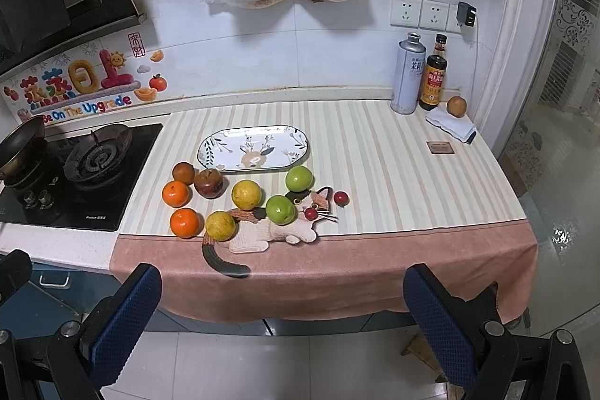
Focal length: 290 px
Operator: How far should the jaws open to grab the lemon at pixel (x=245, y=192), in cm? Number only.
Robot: 6.2
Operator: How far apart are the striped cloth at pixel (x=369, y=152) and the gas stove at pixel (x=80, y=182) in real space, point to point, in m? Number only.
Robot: 0.811
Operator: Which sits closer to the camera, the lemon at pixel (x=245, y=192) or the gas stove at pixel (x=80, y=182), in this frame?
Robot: lemon
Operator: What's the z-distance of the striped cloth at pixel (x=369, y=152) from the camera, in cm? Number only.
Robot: 71.3
